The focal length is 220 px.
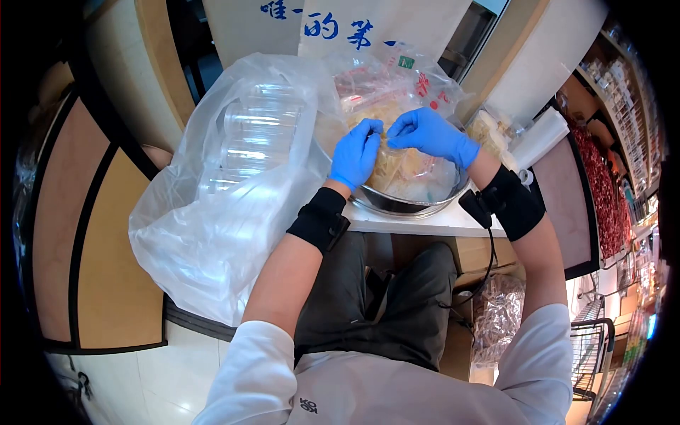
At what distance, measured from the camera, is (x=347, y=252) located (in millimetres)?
508

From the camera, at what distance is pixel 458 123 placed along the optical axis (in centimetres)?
56.2

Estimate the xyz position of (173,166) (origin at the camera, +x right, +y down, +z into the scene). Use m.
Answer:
(-0.342, -0.088, 0.330)

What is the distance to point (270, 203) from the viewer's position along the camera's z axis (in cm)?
28.0

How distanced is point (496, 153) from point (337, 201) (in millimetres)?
456

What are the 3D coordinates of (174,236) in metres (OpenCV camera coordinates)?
(-0.205, 0.031, 0.202)

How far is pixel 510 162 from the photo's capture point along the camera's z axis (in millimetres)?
429

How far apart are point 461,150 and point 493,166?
0.056m

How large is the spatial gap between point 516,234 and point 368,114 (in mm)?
433

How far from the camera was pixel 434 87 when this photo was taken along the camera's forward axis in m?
0.494

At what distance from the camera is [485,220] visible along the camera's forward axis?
0.311 meters

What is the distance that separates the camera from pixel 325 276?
1.575ft

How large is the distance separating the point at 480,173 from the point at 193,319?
3.747 feet

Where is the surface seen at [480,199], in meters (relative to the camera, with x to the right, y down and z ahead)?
(0.218, -0.018, 0.300)

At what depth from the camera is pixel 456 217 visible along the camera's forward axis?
51.7 cm

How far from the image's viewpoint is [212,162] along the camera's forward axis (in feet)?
1.206

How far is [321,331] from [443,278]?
342mm

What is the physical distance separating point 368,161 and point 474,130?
0.430 m
